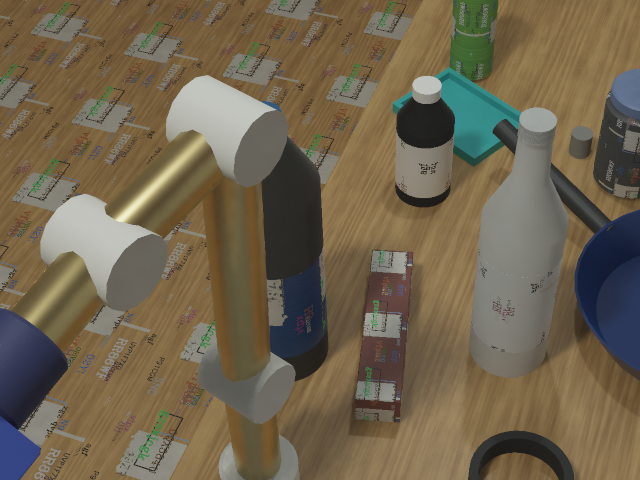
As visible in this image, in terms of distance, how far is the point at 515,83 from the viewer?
4.717 ft

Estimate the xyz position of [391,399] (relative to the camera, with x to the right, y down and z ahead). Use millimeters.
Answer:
(66, 148, 1085)

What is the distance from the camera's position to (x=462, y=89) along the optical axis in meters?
1.429

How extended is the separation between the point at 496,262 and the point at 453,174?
0.318 metres

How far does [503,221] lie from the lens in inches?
39.44

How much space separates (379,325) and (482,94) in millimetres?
396

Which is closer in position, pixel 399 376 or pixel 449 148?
pixel 399 376

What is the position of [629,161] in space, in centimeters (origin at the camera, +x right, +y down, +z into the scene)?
(33.2, -8.4, 125.1)

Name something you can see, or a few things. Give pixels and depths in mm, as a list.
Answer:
- box [384,337]: 1134 mm

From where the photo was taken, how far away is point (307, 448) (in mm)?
1093

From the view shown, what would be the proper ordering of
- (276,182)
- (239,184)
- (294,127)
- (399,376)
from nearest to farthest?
(239,184), (276,182), (399,376), (294,127)

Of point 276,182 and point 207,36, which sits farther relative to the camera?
point 207,36

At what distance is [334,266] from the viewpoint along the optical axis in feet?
4.085

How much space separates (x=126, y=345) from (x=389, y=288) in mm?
886

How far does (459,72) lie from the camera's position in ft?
4.708

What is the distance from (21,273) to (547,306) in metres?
1.246

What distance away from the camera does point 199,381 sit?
0.946 metres

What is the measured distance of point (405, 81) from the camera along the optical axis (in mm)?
1448
